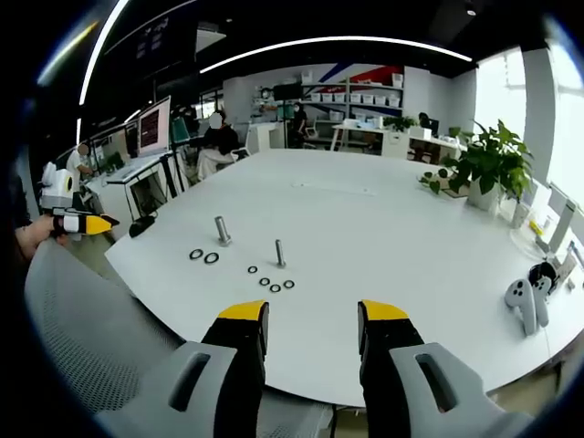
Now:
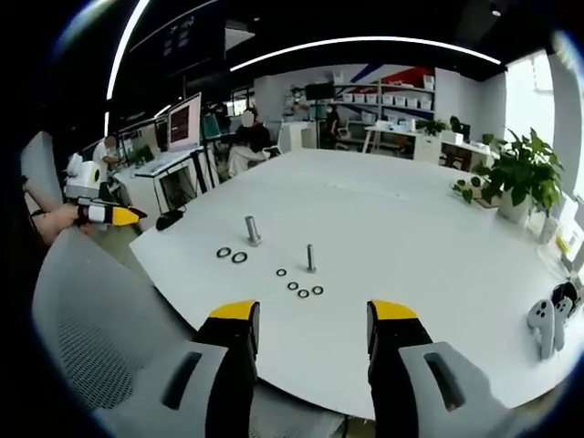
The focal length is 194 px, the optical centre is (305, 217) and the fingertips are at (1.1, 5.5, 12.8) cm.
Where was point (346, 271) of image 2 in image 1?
[316, 265]
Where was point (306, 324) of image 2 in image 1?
[280, 318]
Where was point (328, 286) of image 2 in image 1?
[299, 279]
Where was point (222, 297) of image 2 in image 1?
[197, 298]
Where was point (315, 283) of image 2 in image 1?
[286, 277]
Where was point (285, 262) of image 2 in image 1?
[255, 259]
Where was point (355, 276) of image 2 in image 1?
[326, 269]
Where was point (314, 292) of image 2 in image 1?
[285, 286]
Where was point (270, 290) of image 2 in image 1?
[243, 287]
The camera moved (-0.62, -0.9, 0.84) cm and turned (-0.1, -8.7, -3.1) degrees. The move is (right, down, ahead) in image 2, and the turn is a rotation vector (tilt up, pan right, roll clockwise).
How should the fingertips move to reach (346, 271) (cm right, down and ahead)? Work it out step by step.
In image 1: (316, 265)
Lens distortion: small
With the camera's turn undone = (316, 265) rotated by (0.1, 8.7, 3.1) degrees = (343, 267)
Parallax in y = 267 − 271 = -4 px, too small to triangulate
Depth by eye ≈ 34.8 cm
Right of the camera ≈ 7.7 cm
Down from the camera ≈ 10.2 cm
From the fingertips = (right, down, depth) − fingertips = (7.7, 10.2, 34.8) − (1.1, 5.5, 12.8) = (6.6, 4.7, 22.0) cm
If I closed now, would that point be between the fingertips? no
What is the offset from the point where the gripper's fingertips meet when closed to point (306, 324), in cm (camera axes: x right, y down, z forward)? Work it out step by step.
In image 1: (280, 318)
Lens distortion: too large to triangulate
Depth by eye ≈ 26.0 cm
Right of the camera ≈ 0.1 cm
Down from the camera ≈ 16.2 cm
From the fingertips = (right, down, depth) − fingertips = (0.1, 16.2, 26.0) − (1.1, 5.5, 12.8) = (-1.0, 10.7, 13.2) cm
If I closed now, would that point be between the fingertips? no
